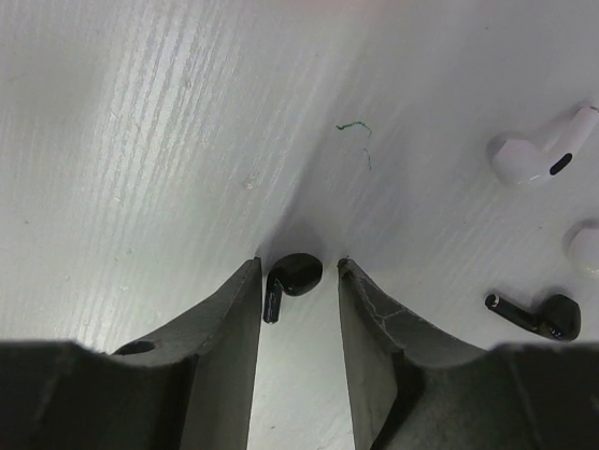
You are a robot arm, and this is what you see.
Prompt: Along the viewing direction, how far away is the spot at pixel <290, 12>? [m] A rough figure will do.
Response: 0.12 m

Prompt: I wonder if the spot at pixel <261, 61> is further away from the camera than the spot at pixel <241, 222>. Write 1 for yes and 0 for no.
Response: 0

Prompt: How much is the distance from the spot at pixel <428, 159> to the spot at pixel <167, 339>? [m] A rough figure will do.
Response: 0.09 m

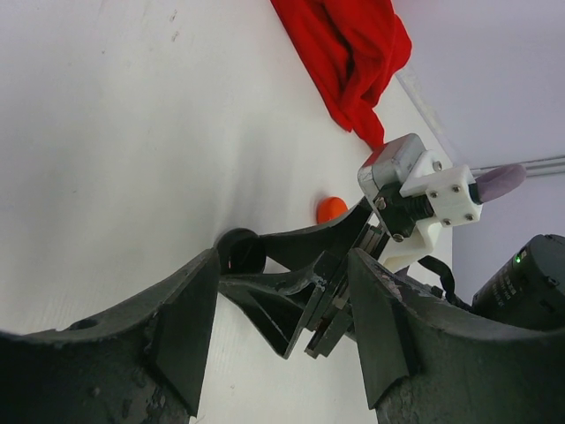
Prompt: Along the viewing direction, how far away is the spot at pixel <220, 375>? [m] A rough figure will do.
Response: 0.27 m

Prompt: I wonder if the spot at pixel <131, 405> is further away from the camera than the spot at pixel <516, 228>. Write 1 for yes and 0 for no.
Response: 0

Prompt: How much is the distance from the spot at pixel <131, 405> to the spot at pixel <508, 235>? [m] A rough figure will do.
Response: 0.93 m

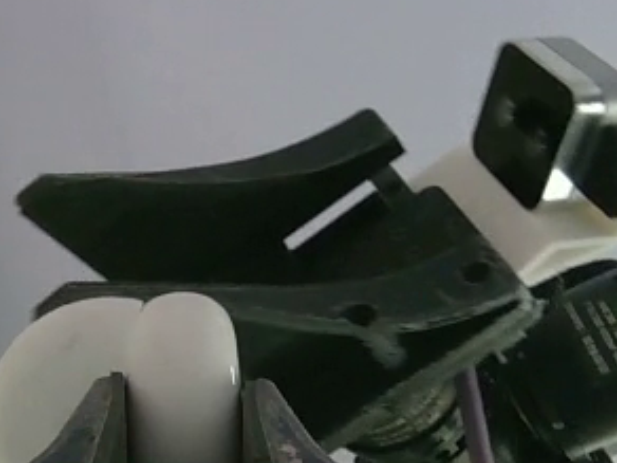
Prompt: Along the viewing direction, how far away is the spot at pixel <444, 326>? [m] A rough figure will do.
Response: 0.22 m

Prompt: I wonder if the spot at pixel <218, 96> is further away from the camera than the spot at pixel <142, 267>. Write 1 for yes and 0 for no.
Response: 1

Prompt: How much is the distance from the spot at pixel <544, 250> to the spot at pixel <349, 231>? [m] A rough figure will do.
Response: 0.06 m

